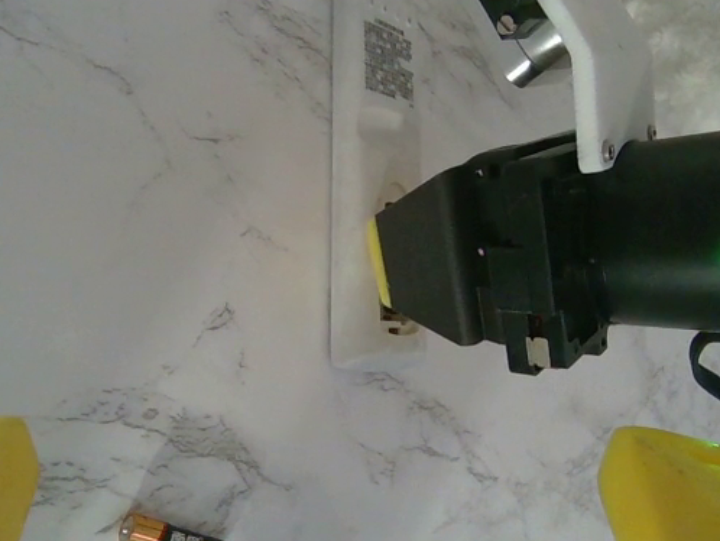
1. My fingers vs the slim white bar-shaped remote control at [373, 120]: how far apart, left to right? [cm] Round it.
right: 2 cm
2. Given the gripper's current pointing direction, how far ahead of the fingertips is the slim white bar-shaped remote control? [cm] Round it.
19 cm
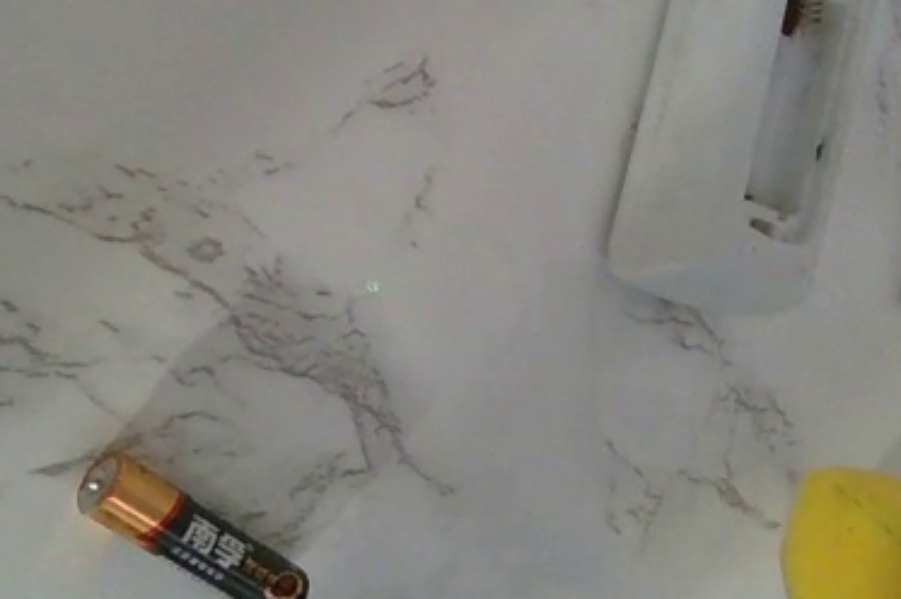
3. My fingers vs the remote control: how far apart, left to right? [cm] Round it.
right: 7 cm
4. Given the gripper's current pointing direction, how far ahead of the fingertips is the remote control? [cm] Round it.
11 cm
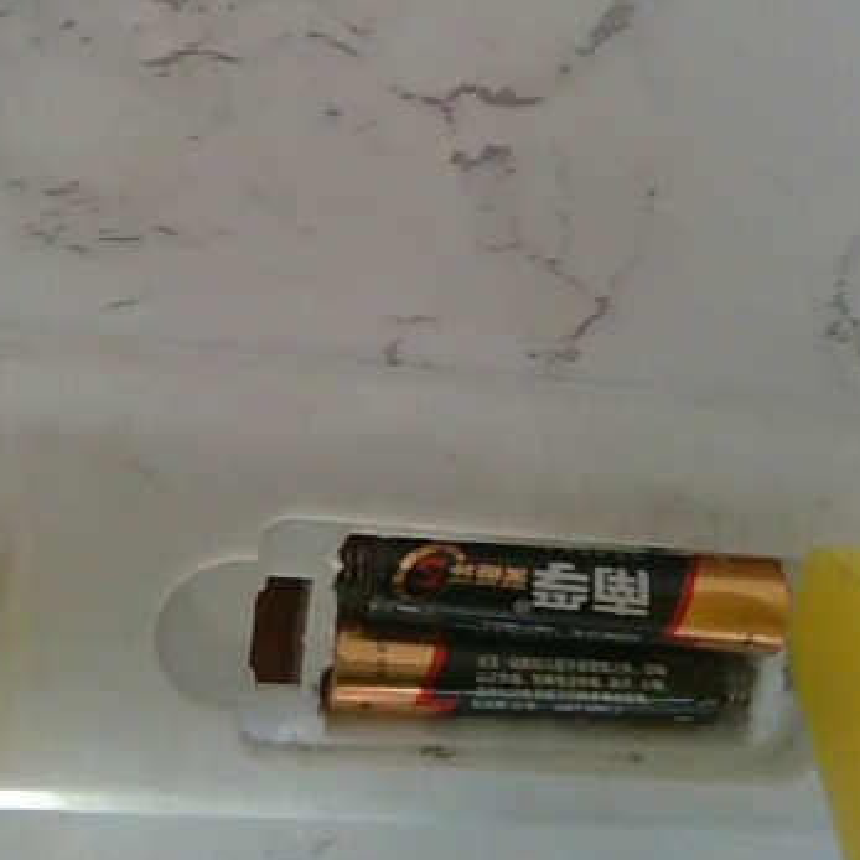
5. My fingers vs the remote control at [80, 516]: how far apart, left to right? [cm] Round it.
left: 3 cm
